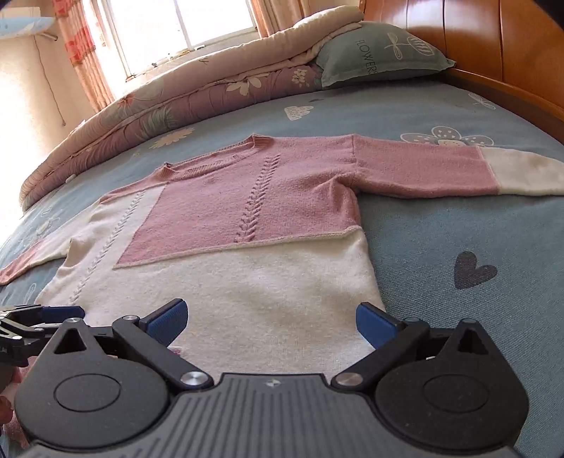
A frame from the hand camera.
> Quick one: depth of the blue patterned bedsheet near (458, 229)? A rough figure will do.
19 cm.
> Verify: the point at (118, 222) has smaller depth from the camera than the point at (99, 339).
No.
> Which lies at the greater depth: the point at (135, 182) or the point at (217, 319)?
The point at (135, 182).
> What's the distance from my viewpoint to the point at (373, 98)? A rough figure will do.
54 cm.
